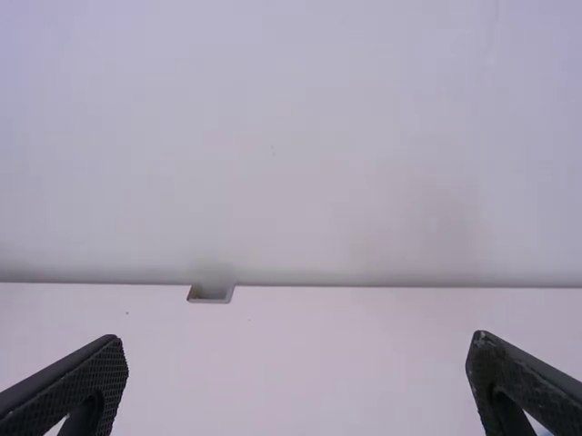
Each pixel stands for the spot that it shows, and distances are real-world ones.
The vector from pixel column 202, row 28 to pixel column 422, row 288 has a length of 40.2 cm.
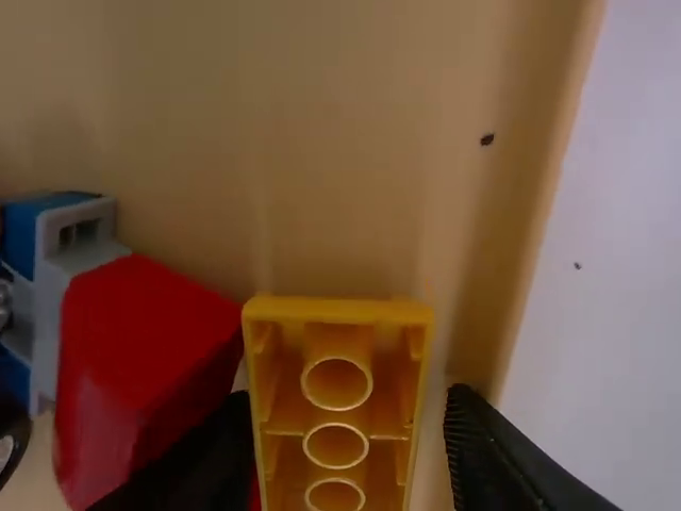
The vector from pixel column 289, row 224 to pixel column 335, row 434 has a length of 4.4 cm.
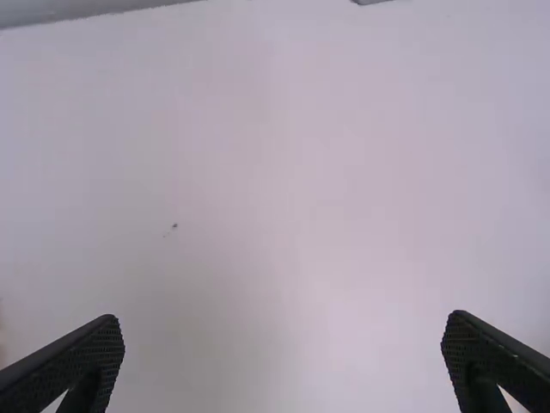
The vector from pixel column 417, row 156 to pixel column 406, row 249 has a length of 7.7 cm.
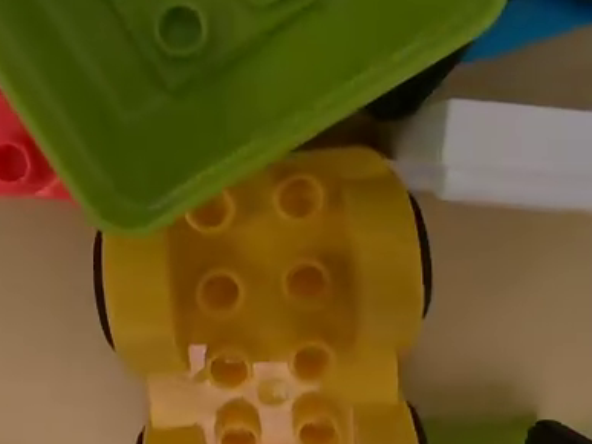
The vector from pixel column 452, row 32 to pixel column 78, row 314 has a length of 10.0 cm.
